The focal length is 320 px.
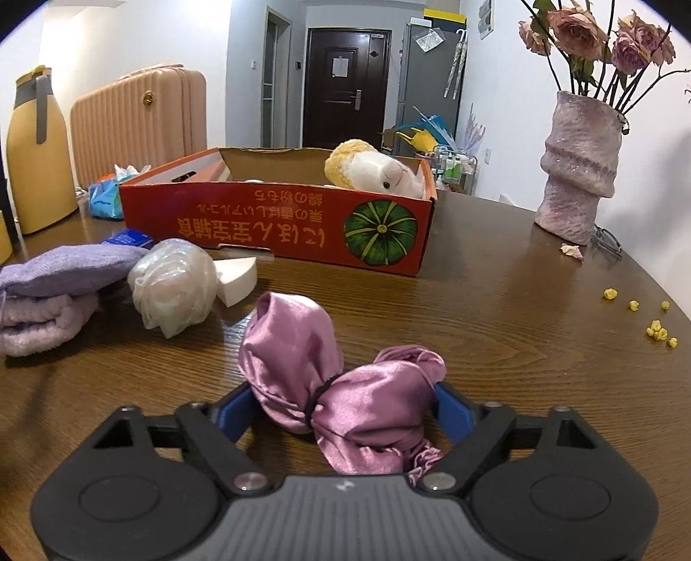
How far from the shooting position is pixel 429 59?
2093 millimetres

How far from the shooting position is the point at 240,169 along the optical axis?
0.463 meters

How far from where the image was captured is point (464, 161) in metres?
1.703

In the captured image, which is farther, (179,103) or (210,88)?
(210,88)

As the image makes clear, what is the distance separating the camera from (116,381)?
6.12 inches

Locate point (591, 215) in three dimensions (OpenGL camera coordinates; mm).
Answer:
(393, 155, -388)

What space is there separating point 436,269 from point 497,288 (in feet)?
0.198

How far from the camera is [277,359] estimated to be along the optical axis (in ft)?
0.380

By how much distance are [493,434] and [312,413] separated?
0.216 feet

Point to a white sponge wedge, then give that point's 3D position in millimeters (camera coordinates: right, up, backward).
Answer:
(236, 276), at (-78, 25, -218)

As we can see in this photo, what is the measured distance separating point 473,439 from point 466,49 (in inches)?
122.50

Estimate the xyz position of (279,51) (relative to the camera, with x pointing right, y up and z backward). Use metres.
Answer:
(-0.810, 3.151, -2.883)

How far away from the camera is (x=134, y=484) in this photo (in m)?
0.046

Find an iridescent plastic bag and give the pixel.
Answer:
(177,285)

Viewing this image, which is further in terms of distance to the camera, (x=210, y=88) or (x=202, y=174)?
(x=210, y=88)

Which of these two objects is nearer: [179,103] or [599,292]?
[599,292]

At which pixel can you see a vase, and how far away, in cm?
(579, 168), 34.6 cm

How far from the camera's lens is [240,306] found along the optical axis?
0.224m

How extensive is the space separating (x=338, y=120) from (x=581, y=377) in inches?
186.81

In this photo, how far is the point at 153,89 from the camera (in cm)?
37.4
